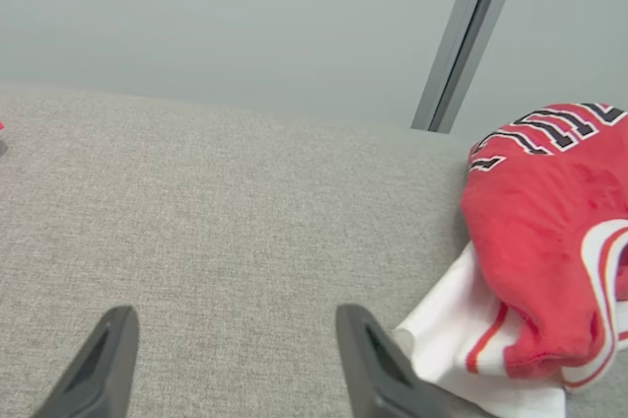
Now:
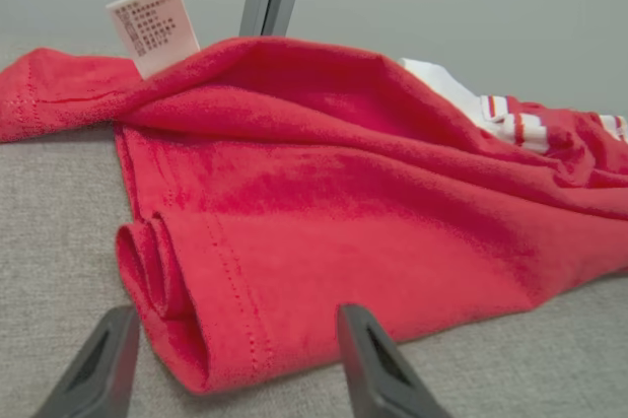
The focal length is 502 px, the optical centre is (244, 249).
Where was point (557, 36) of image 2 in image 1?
out of view
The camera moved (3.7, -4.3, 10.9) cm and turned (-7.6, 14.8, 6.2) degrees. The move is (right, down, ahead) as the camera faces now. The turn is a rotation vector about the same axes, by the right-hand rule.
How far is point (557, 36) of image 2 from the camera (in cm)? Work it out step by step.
In image 1: out of view, so can't triangulate
Depth by eye ≈ 71.7 cm
